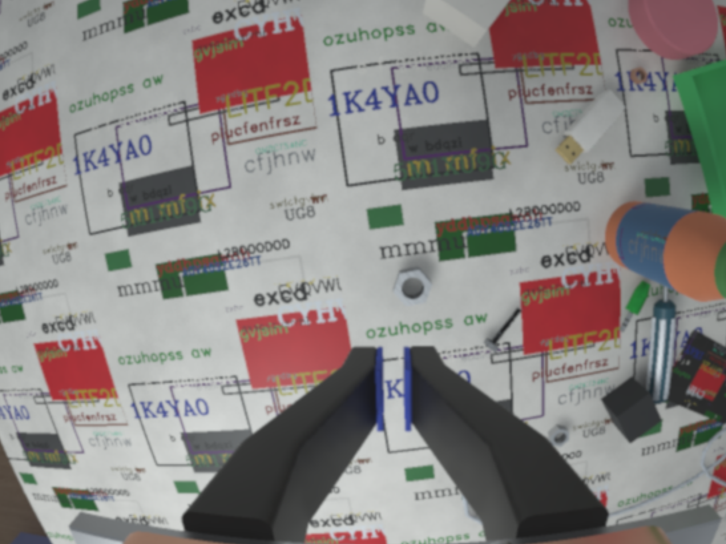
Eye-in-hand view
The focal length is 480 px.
How far forward of the tool tip is the nut at x=561, y=438, along the tool axis in cm?
Estimated 10.9 centimeters.

Move the end effector until it points at the bottle at x=693, y=253 — how far in each direction, sideways and vertical in cm?
Shift 13.4 centimeters to the right and 4.4 centimeters up.

How far off is the USB stick at x=591, y=127 from the fingertips in each gripper direction in cm?
11.3 centimeters to the right, 10.4 centimeters up and 9.9 centimeters forward, relative to the hand.

Relative to the hand, does the plug at x=636, y=302 fall on the left or right?
Easy: right.

Tell me if the nut at x=416, y=297 is further right than the fingers.
yes

Check: the nut at x=561, y=438 lies to the left of the end effector?
no

Which is closer to the gripper's jaws: the bolt at x=501, y=331, or the cube at x=632, y=408?
That's the bolt.

tcp to the plug at x=636, y=302 along the approach axis, how far
Report lengths in cm.
10.2 centimeters from the fingertips.

